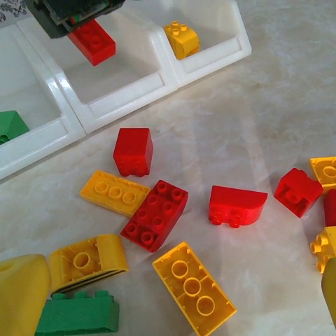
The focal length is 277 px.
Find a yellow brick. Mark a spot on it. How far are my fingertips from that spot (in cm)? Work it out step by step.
Where the fingertips would meet: at (185, 270), depth ≈ 9.4 cm
Yellow brick: at (193, 287), depth ≈ 20.4 cm
Forward = object depth − fingertip depth = 20.4 − 9.4 = 11.0 cm
Right of the fingertips ≈ 0.7 cm
Down from the fingertips ≈ 5.3 cm
Distance = √(forward² + right² + down²) = √(11.0² + 0.7² + 5.3²) = 12.2 cm
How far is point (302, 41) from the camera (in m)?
0.42
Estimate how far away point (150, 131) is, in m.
0.33
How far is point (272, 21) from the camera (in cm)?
46.6
